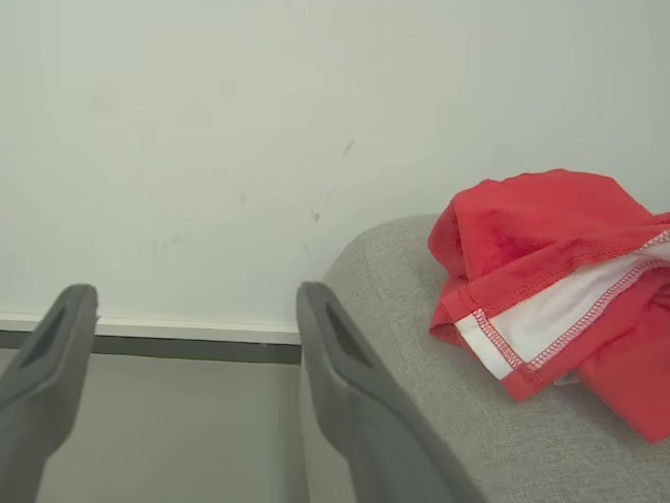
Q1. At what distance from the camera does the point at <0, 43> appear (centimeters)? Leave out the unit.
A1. 50.2

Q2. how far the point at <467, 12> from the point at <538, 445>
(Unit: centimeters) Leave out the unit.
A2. 43.0

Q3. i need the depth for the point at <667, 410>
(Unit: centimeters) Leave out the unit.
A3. 27.0

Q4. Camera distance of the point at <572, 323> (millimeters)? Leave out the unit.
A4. 297

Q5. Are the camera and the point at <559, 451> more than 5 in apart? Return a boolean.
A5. True

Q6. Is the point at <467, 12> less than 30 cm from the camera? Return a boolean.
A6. False

